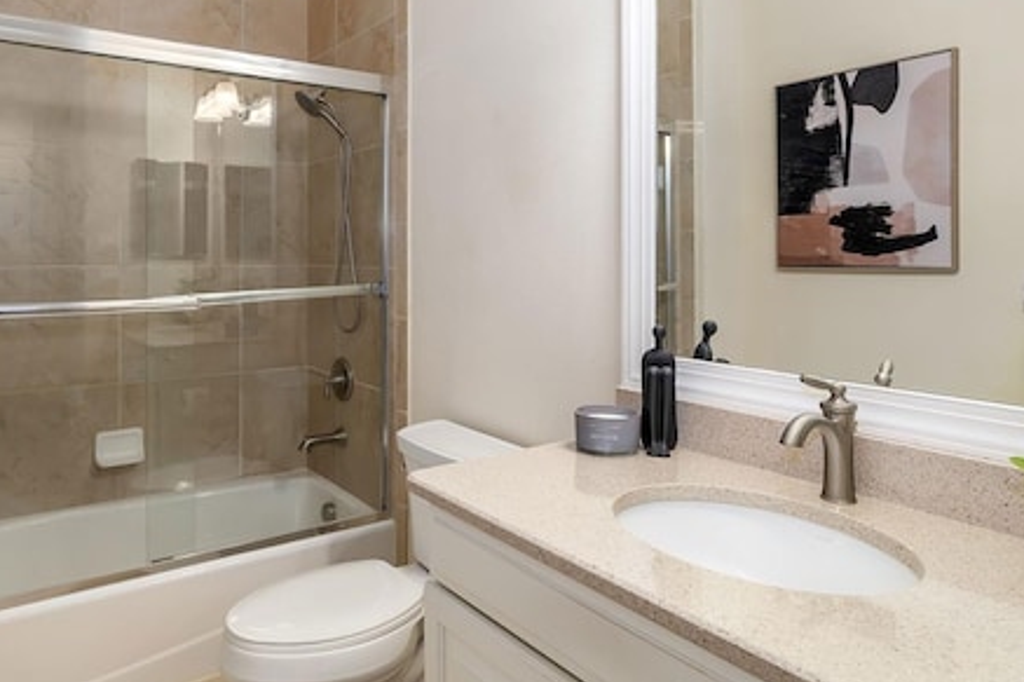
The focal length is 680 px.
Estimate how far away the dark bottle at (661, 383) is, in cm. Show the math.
Edge pixels: (660, 325), (659, 457)
Physical size ~ 24.7 cm
Size in pixels = sqrt((660 - 659)**2 + (457 - 325)**2) = 132 px
Distance = focal length * physical size / size in pixels = 680 * 24.7 / 132 = 127.2 cm
